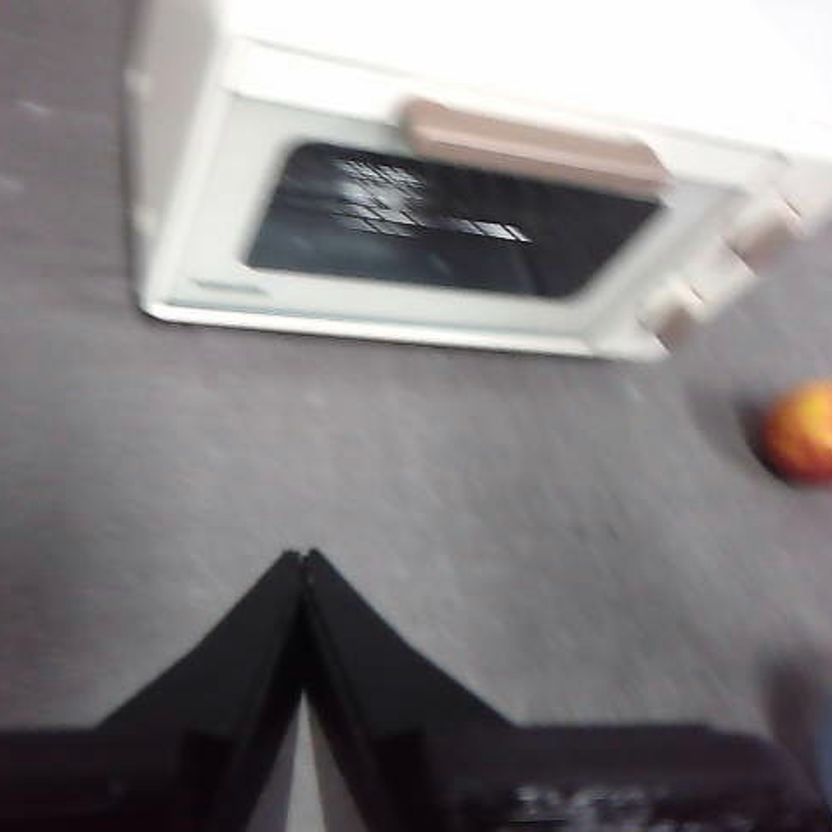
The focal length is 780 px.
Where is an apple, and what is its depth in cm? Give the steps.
Location: (805, 432)
Opposite edges: (799, 385), (799, 482)
Span in pixels = 482 − 385 = 97 px
True span ≈ 7.0 cm
Distance = focal length × true span ÷ span in pixels = 780 × 7.0 ÷ 97 = 56.3 cm
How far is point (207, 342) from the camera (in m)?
0.478
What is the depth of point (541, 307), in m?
0.497
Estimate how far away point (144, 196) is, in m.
0.450
